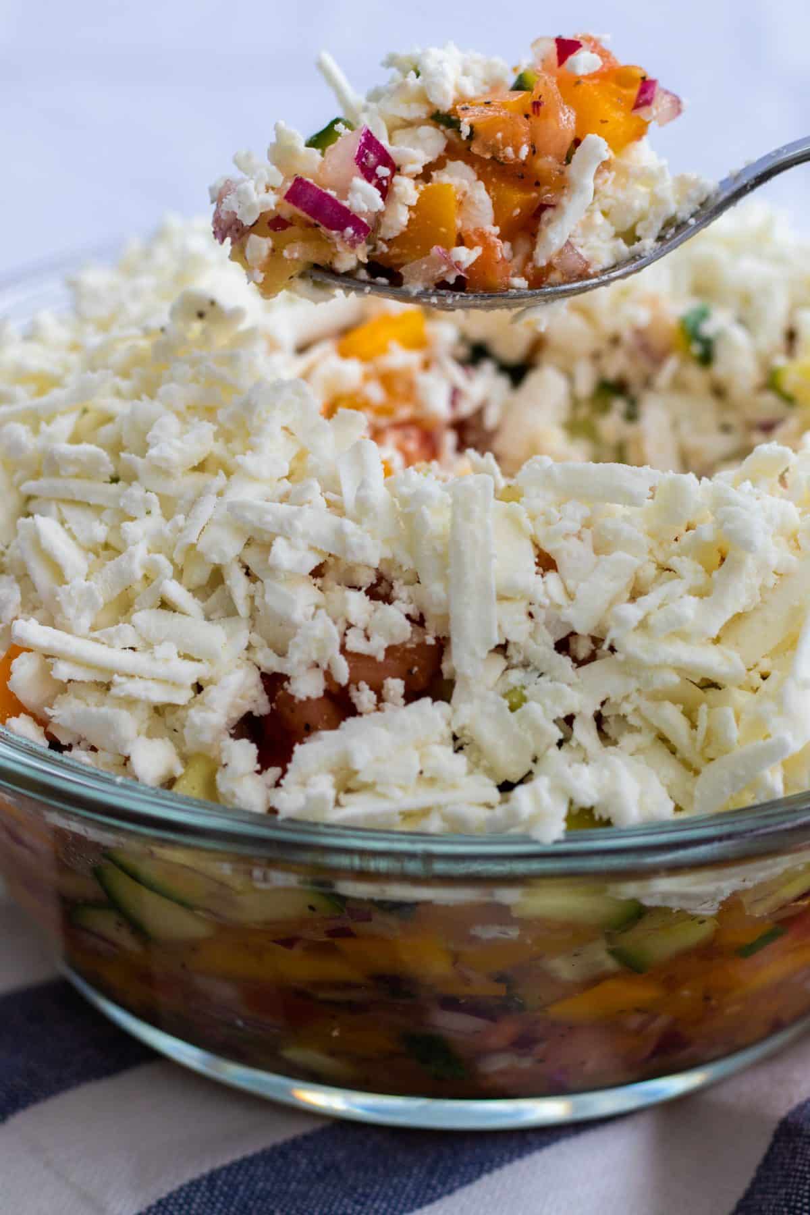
### will need to grip the crumbled feta cheese at (x=571, y=200), how wide is it
(in mm)
4 mm

### From the diced yellow pepper at (x=607, y=1000), how far is the crumbled feta cheese at (x=571, y=200)?
a. 119 mm
b. 58 mm
a. 119 mm

### The diced yellow pepper at (x=607, y=1000) — real length? (in mm)
17 mm

### what is distance of the diced yellow pepper at (x=607, y=1000) to the camera
a. 477 mm
b. 275 mm
b. 275 mm

